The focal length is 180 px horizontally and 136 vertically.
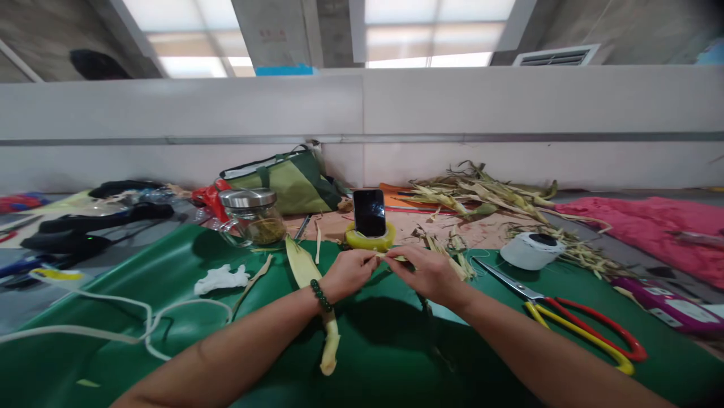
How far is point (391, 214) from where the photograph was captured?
560mm

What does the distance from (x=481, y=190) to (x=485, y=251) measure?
302mm

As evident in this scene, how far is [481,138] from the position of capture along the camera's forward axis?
56.5 cm

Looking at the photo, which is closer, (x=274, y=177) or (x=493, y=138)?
(x=274, y=177)

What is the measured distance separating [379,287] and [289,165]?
42.8cm

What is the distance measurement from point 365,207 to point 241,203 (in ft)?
0.88

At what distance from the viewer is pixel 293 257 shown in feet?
1.24

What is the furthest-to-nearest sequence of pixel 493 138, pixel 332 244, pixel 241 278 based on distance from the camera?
pixel 493 138 → pixel 332 244 → pixel 241 278

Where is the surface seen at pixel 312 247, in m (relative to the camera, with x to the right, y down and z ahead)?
(-0.112, 0.134, 0.430)

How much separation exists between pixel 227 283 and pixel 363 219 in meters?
0.31

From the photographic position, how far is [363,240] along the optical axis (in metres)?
0.42

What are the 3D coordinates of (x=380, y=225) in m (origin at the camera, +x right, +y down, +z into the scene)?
(0.053, 0.060, 0.429)

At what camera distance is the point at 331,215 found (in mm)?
566

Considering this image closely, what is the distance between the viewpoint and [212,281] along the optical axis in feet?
1.10

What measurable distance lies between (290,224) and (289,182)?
0.17m

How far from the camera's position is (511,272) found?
1.213ft

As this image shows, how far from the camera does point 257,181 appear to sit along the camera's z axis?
434 millimetres

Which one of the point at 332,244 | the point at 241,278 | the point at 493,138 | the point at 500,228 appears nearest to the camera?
the point at 241,278

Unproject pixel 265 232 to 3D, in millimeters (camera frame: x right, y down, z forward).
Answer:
(-231, 86, 436)

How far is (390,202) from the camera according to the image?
62.5 centimetres

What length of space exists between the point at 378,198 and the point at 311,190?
212mm

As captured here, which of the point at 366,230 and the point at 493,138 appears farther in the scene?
the point at 493,138

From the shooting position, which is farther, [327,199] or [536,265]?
[327,199]
